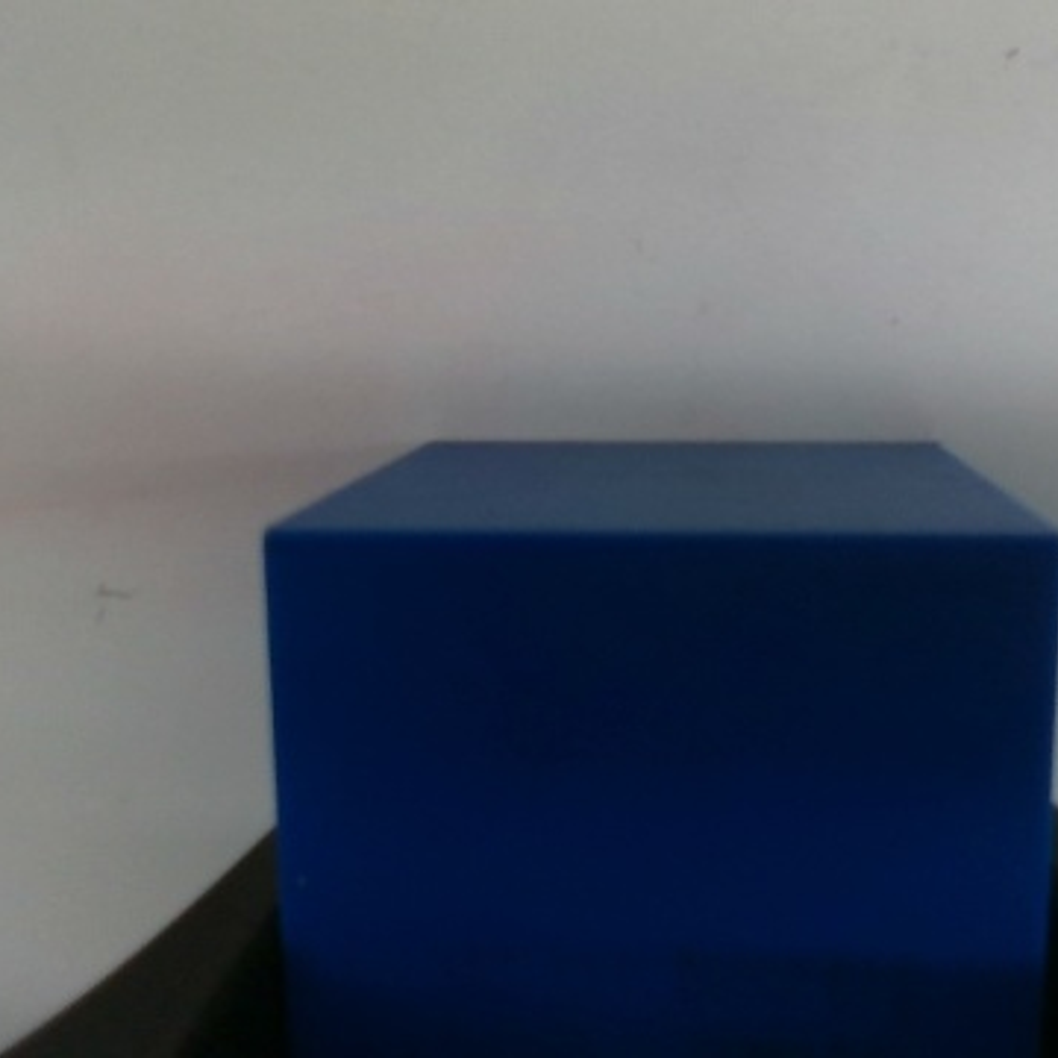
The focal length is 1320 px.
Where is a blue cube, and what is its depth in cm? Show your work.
Position in the image: (665, 736)
Edge pixels: (274, 750), (1050, 750)
Size in the image = 1050 - 274 = 776 px
Real size ≈ 5.3 cm
Distance = focal length · real size / size in the image = 1320 · 5.3 / 776 = 9.0 cm
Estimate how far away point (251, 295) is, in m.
0.134
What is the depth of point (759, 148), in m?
0.128
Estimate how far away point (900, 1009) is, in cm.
9.3
